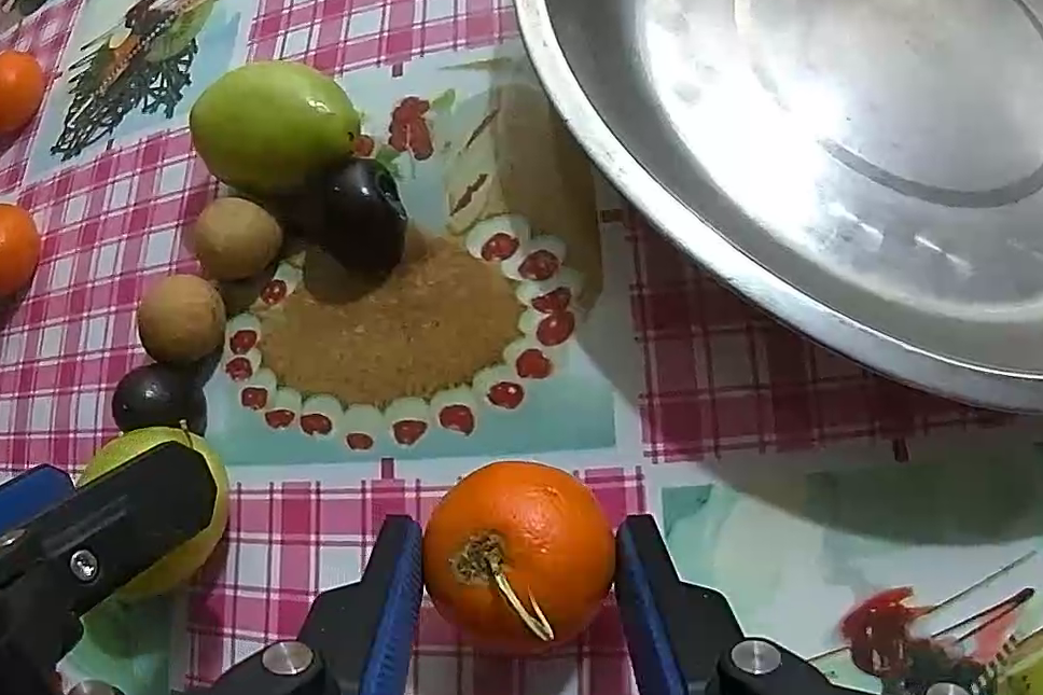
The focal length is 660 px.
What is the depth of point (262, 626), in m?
0.153
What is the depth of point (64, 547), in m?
0.087
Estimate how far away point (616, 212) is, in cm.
16.3
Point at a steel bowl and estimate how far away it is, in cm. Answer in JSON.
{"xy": [889, 69], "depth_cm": 15.6}
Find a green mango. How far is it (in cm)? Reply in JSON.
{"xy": [273, 122], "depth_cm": 15.4}
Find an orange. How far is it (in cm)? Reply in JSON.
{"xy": [517, 545], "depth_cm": 10.8}
